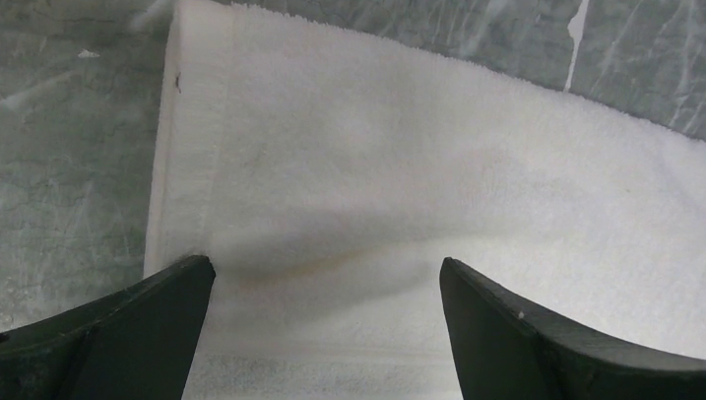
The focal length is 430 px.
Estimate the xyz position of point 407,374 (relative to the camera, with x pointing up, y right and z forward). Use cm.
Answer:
(-8.0, 2.5, 19.1)

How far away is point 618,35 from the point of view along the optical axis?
0.224 m

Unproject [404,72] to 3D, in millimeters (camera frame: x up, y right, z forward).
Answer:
(51, 20, 172)

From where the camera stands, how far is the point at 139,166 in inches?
5.50

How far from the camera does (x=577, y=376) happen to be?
0.064 meters

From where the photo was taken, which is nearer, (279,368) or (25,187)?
(25,187)

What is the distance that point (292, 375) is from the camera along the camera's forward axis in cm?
16.8

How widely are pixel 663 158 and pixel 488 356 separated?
223 mm

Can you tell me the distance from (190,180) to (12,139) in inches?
2.06

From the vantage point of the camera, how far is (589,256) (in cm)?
23.1

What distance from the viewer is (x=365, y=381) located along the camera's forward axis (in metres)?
0.183

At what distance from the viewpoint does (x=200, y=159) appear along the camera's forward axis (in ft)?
0.455

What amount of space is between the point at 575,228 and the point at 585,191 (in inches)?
0.77

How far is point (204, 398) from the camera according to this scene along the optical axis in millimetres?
155

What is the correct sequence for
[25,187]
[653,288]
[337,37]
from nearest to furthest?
1. [25,187]
2. [337,37]
3. [653,288]

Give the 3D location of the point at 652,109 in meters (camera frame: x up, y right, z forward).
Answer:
(0.051, 0.169, 0.244)

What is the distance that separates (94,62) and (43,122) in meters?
0.024

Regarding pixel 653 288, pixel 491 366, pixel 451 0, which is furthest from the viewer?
pixel 653 288

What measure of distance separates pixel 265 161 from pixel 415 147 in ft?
0.207

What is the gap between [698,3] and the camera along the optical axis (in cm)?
24.6

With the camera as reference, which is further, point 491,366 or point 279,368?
point 279,368

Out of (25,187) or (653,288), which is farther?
(653,288)

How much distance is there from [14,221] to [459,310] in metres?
0.139
